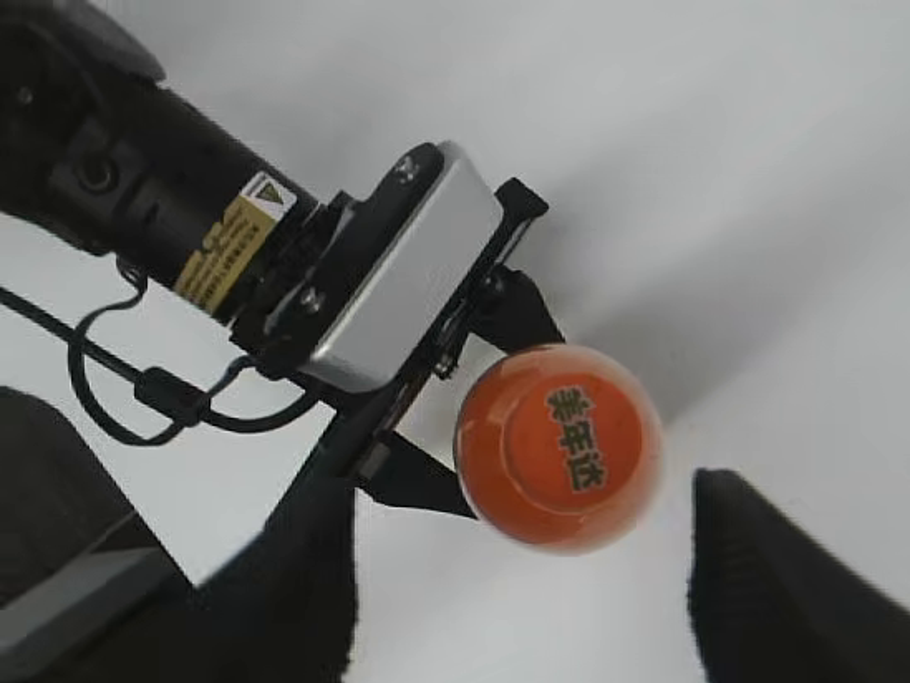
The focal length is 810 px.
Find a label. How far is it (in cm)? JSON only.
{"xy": [211, 272], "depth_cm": 26.8}
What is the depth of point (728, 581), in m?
0.103
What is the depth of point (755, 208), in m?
0.420
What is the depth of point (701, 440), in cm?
40.8
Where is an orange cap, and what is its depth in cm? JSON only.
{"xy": [557, 430], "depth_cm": 17.1}
